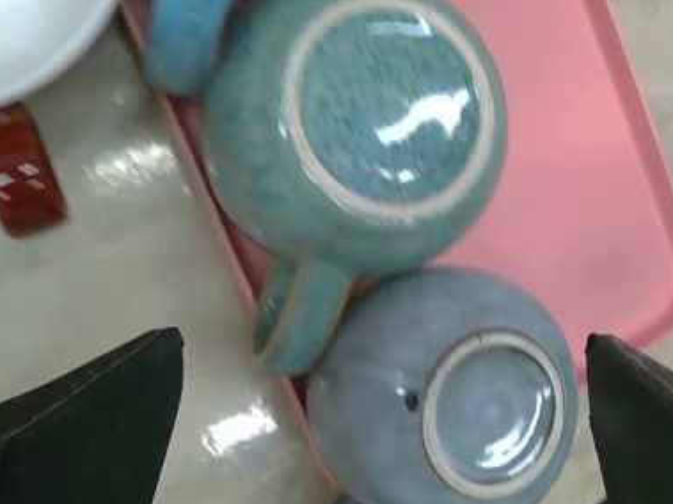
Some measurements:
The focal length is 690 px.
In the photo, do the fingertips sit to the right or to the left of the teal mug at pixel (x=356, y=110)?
right
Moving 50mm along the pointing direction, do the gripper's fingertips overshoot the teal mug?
no
